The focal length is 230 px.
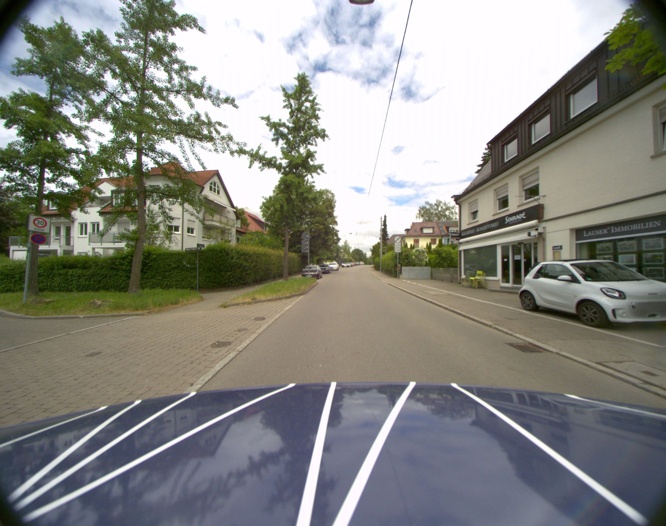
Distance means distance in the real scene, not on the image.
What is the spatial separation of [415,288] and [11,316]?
737 inches

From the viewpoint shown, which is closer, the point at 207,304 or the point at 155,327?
the point at 155,327

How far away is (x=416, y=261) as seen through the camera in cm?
2460

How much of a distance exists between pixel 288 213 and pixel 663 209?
44.2ft

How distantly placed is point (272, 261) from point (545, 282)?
1692cm

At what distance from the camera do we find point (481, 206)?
14.6 meters

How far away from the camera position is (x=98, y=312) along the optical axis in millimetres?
7408

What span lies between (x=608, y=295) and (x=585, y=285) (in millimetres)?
517

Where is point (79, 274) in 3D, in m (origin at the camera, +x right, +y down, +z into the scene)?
(-14.20, 0.53, 13.02)

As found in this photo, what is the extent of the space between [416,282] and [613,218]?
13.7m

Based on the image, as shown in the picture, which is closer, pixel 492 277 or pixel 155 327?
pixel 155 327

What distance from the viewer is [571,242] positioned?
349 inches

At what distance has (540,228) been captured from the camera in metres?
10.1

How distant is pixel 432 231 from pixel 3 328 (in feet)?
194

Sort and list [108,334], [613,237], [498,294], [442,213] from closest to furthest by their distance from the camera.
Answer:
[108,334] < [613,237] < [498,294] < [442,213]

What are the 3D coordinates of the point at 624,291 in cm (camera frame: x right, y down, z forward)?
(644, 59, 519)

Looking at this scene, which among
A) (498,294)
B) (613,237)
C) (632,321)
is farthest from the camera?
(498,294)

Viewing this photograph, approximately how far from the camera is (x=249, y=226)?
1584 inches

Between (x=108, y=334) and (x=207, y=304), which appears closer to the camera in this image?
(x=108, y=334)

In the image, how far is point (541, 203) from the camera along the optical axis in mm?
10155

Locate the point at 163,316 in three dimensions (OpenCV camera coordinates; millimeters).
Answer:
(-5637, 1675, 7711)

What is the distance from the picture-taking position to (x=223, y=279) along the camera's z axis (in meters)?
13.9

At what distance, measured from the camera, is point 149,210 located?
1965 centimetres
